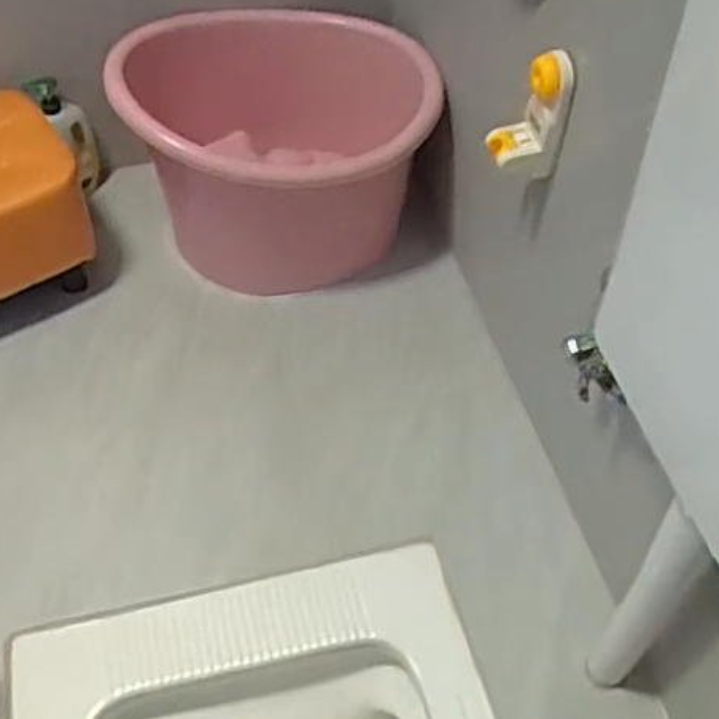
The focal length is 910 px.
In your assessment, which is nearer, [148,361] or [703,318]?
[703,318]

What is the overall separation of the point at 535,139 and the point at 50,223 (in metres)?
0.792

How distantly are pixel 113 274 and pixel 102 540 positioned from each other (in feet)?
1.624

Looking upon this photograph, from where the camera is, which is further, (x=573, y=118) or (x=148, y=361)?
(x=148, y=361)

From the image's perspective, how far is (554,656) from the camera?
1.317m

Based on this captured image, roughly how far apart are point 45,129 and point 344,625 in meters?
0.922

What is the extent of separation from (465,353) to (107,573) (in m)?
0.684

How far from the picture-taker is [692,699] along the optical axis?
128.3 cm

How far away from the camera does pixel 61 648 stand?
1292 mm

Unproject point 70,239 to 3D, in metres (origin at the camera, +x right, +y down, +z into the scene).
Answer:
(-0.483, -0.200, 1.483)

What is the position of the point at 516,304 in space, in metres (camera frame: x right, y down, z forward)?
(0.236, -0.087, 1.423)

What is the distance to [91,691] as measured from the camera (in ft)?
4.151

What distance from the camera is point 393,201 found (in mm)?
1589

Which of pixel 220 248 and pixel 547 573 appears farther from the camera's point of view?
pixel 220 248

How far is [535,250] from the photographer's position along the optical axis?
1316 millimetres

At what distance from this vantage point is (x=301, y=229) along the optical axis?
1.516 meters

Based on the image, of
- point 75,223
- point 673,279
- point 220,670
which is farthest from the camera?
point 75,223

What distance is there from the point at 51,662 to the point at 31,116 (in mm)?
856

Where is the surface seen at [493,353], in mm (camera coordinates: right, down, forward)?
(223, -13, 1575)

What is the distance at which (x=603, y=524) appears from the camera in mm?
1272

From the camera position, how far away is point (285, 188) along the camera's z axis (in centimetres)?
142.5

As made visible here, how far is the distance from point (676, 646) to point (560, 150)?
0.644m

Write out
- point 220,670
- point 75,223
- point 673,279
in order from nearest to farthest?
point 673,279 < point 220,670 < point 75,223
